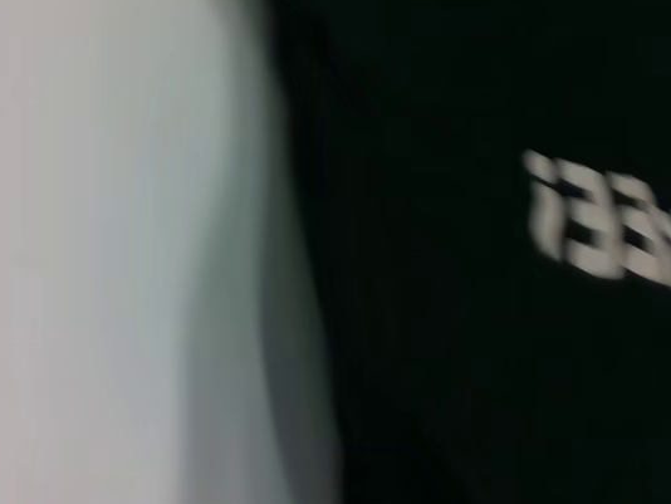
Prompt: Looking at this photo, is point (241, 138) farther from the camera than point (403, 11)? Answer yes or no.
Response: No

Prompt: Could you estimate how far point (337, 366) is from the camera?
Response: 24 centimetres

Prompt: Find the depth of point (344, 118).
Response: 27 centimetres

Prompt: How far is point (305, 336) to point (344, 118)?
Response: 8 centimetres

